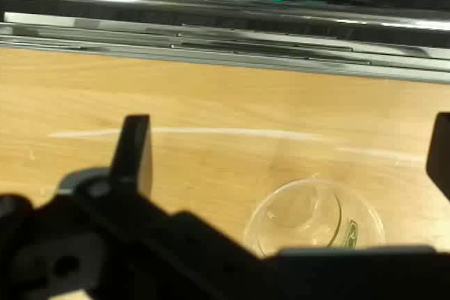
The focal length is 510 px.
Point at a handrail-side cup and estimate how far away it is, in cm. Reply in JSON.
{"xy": [305, 215], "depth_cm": 44.8}
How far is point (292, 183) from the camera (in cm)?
44.4
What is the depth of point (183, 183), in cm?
44.5
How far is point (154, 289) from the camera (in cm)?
9.0
